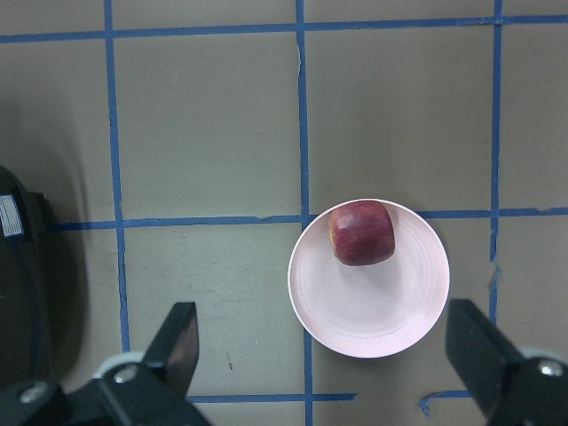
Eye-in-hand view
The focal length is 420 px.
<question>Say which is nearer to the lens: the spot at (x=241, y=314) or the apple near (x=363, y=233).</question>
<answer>the apple near (x=363, y=233)</answer>
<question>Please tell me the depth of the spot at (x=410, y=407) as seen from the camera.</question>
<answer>54.8 centimetres</answer>
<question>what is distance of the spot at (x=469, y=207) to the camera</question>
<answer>52.7 centimetres</answer>
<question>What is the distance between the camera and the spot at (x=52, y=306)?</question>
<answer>54.3 centimetres</answer>
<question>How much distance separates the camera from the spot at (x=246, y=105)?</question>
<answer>52.1 centimetres</answer>
